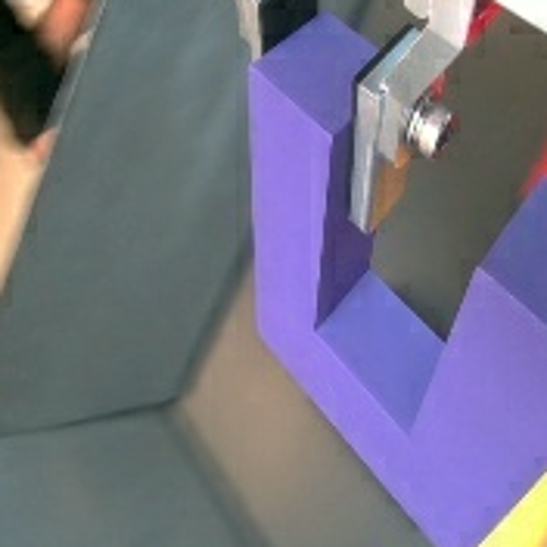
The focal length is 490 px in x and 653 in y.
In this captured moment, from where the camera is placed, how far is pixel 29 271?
20.15 inches

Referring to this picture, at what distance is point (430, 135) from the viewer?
105 mm

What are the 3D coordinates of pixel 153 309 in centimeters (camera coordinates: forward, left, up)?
(52.9, 12.8, -2.8)

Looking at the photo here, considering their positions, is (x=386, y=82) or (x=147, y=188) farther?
(x=147, y=188)

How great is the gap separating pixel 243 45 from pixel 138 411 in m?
0.327

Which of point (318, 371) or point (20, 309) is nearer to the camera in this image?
point (318, 371)

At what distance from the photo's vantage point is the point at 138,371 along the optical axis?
546 mm

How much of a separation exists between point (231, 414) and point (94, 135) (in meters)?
0.255

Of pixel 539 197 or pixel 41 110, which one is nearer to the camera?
pixel 539 197

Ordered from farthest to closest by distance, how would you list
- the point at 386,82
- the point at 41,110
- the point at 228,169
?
the point at 41,110, the point at 228,169, the point at 386,82

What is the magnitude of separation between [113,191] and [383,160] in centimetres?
42.1

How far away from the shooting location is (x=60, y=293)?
0.519 m

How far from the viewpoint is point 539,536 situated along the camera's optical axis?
32.2 cm

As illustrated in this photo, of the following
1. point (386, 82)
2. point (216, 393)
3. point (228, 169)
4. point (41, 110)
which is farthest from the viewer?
point (41, 110)

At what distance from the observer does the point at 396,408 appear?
153 millimetres

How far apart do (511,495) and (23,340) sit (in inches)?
20.56

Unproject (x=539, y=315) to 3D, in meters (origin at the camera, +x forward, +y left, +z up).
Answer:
(0.092, -0.052, -0.006)

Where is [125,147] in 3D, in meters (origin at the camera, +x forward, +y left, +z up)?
(0.488, 0.146, 0.094)

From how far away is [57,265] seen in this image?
1.680ft

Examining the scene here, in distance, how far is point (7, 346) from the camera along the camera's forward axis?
0.530 metres

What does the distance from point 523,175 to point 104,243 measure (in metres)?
0.400

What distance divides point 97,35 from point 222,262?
20.4 cm

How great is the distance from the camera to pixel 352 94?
0.118m
